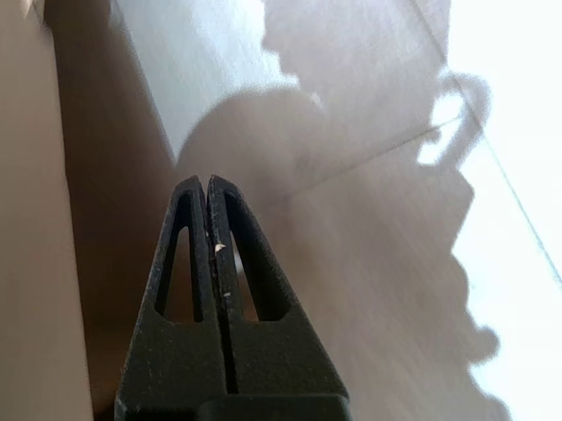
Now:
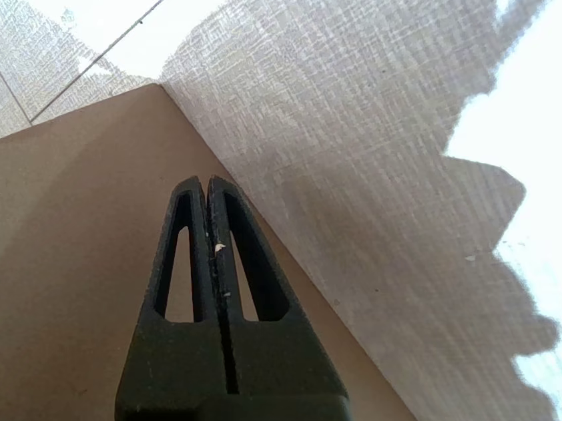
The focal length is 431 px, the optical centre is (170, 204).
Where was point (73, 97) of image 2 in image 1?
hidden
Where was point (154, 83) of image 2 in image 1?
hidden
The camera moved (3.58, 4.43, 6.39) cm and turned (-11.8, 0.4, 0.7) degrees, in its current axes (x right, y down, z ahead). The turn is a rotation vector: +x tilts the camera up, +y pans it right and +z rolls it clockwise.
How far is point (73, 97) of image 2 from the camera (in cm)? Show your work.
Same point in image 1: hidden, so can't triangulate
Depth ≈ 20.4 cm
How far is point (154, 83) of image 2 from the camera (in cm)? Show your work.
Same point in image 1: hidden, so can't triangulate
Depth ≈ 17.3 cm
